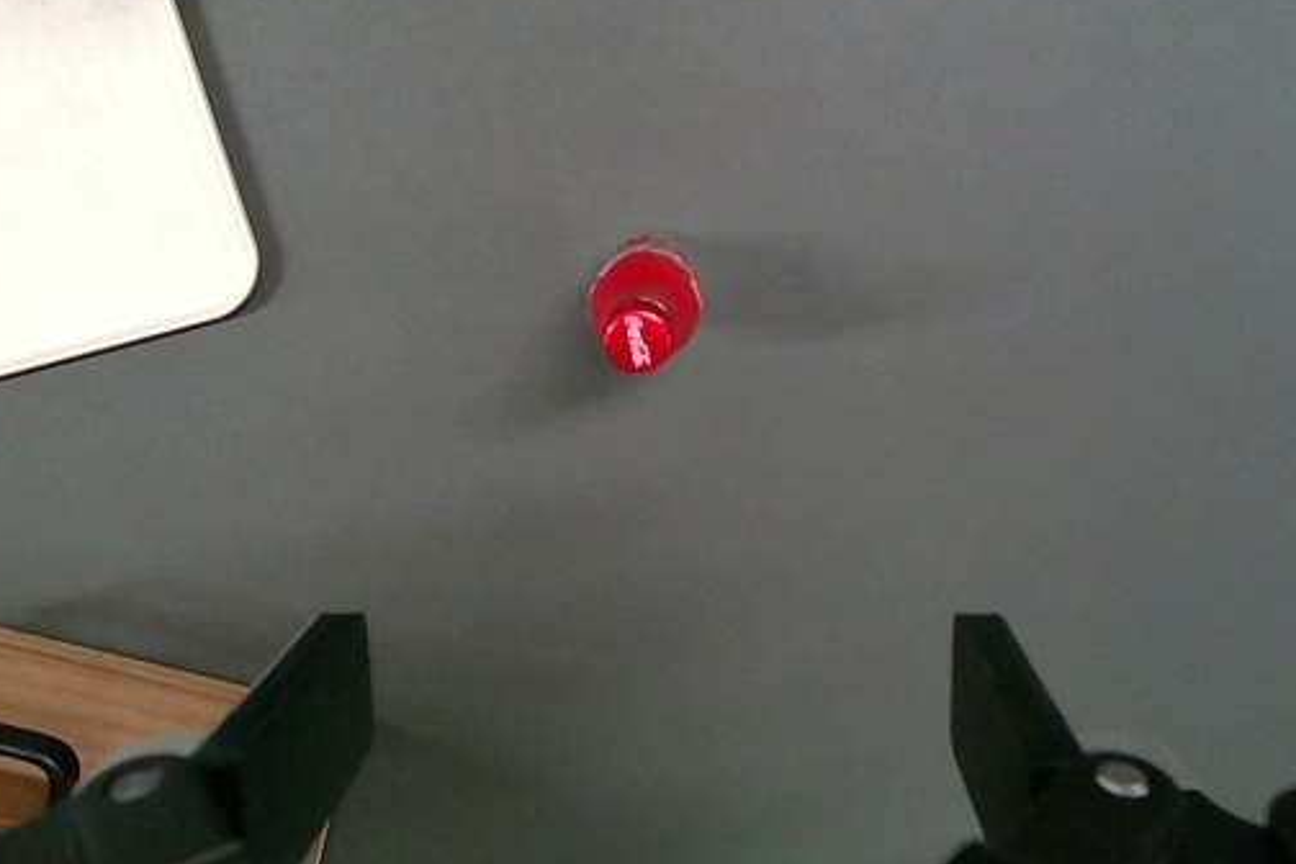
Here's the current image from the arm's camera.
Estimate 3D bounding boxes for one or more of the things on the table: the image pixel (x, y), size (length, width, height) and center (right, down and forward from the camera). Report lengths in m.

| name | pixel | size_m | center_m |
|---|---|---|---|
| red bottle | [646, 302] | [0.044, 0.043, 0.179] | [0.000, -0.071, 0.483] |

